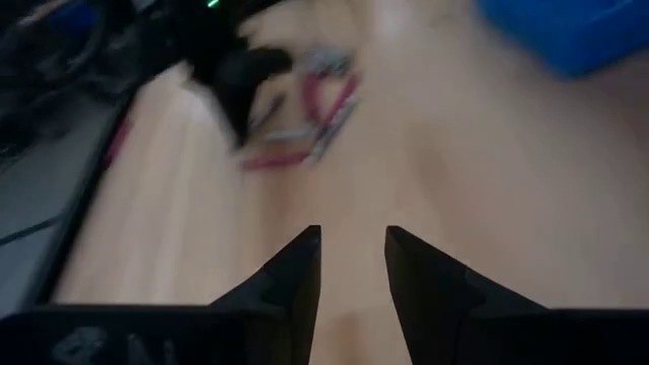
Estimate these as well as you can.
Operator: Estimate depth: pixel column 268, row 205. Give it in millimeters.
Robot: Roughly 290 mm
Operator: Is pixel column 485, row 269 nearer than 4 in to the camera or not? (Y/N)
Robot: N
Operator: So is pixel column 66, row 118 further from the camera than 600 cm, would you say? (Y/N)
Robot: N
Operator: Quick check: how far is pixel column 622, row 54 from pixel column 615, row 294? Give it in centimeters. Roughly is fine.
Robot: Roughly 17 cm
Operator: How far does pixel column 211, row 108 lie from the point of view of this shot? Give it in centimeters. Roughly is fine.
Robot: Roughly 43 cm
